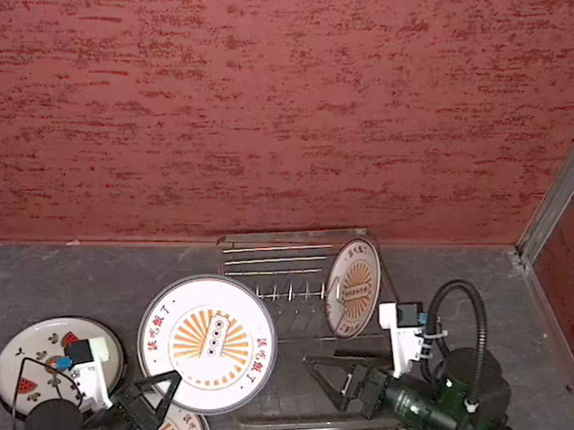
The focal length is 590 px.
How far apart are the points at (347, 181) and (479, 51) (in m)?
0.311
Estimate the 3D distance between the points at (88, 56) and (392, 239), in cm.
72.2
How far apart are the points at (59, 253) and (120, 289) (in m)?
0.174
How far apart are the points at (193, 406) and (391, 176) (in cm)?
65.3
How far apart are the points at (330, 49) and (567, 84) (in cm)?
42.3
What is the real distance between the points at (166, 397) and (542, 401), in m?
0.691
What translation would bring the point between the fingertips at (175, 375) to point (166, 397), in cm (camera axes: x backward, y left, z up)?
3.0, 0.9, -2.4
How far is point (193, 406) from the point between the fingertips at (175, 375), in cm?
4.9
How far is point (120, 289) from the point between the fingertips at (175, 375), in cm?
44.6
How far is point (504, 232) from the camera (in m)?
1.273
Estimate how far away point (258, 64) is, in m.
0.965
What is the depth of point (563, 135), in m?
1.076
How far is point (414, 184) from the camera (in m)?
1.162
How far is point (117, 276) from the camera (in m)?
1.197
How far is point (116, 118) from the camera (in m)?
1.038
